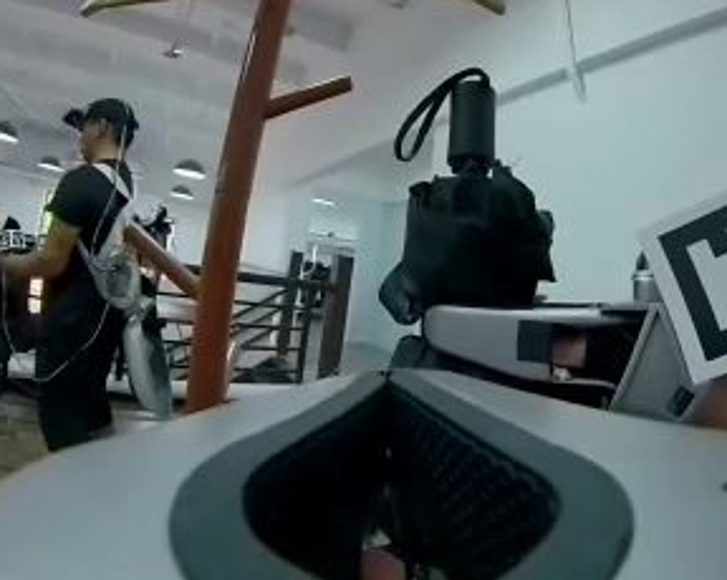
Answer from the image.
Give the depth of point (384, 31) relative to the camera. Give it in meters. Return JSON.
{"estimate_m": 2.74}
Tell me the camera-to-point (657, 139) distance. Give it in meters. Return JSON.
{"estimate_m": 1.09}
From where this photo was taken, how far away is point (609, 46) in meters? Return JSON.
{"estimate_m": 1.17}
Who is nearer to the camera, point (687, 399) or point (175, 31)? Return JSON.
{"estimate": "point (687, 399)"}
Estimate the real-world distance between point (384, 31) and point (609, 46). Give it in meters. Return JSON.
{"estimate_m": 2.17}
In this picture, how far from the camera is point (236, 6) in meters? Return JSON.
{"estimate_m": 2.76}
